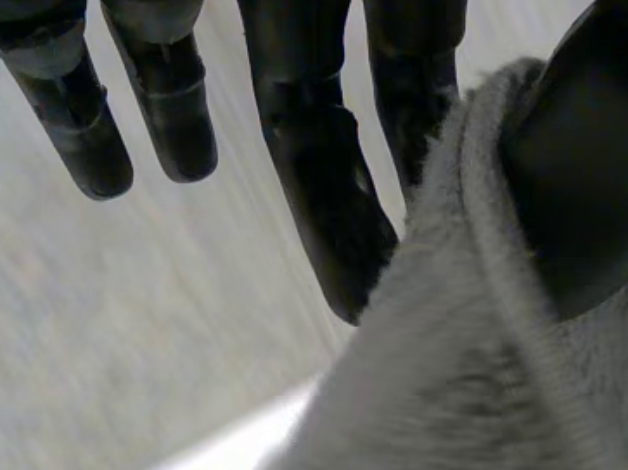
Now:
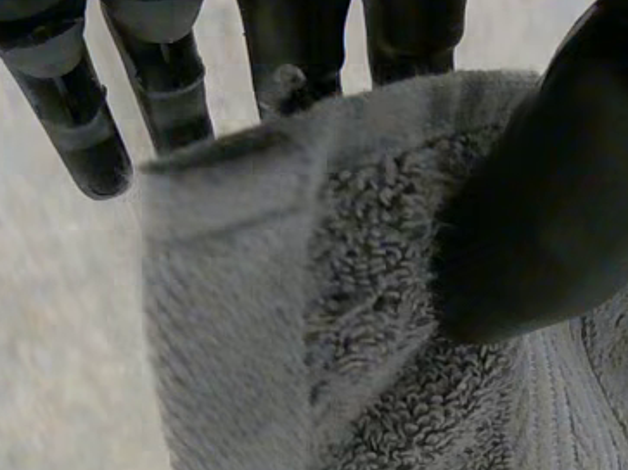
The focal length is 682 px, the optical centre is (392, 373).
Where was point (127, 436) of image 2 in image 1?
[228, 345]
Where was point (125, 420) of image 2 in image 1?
[224, 328]
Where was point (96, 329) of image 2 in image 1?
[181, 229]
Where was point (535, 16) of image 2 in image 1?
out of view
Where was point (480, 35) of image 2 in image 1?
out of view
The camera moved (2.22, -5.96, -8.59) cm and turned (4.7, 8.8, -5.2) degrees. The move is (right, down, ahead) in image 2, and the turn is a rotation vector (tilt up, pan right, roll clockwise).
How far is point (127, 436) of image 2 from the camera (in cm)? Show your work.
Same point in image 1: (228, 345)
Lens distortion: small
With the camera's turn undone = (228, 345) rotated by (-4.7, -8.8, 5.2) degrees = (113, 381)
Disparity in y = 381 - 436 = -55 px
Pixels from centre = 381 - 373 = 8 px
Depth = (focal length · move down - pixels from centre · move ahead) / disparity = (682 · (-5.96) - 8 · (-8.59)) / (-55) = (-4064.72 - (-68.72)) / (-55) = -3996 / (-55) = 72.7 cm
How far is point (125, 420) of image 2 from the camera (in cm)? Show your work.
Same point in image 1: (224, 328)
Lens distortion: small
With the camera's turn undone = (224, 328) rotated by (-4.7, -8.8, 5.2) degrees = (111, 362)
Disparity in y = 362 - 420 = -58 px
Pixels from centre = 362 - 373 = -11 px
Depth = (focal length · move down - pixels from centre · move ahead) / disparity = (682 · (-5.96) - (-11) · (-8.59)) / (-58) = (-4064.72 - 94.49) / (-58) = -4159.21 / (-58) = 71.7 cm
